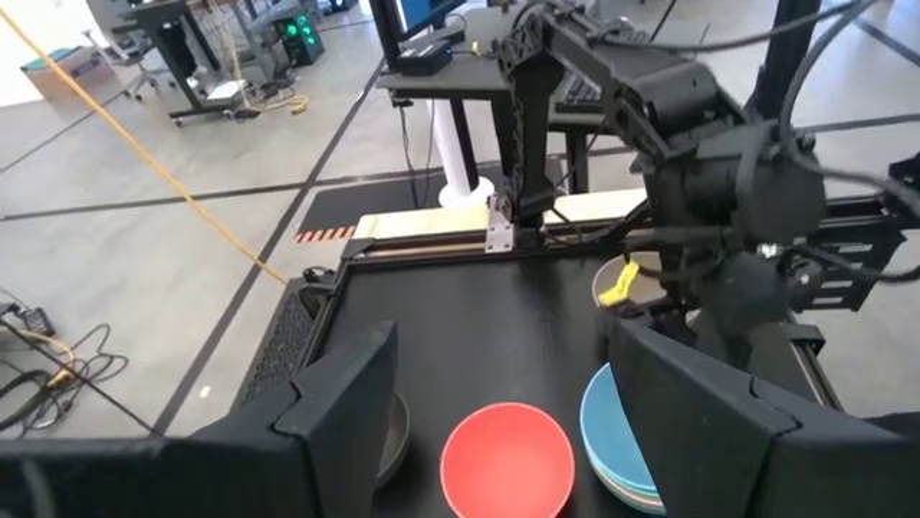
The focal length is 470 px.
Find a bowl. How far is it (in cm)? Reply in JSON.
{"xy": [506, 458], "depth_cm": 57.8}
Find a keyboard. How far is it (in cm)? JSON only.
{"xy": [580, 98], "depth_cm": 112.0}
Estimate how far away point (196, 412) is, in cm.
184.5
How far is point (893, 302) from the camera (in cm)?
165.9
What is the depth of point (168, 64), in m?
4.25
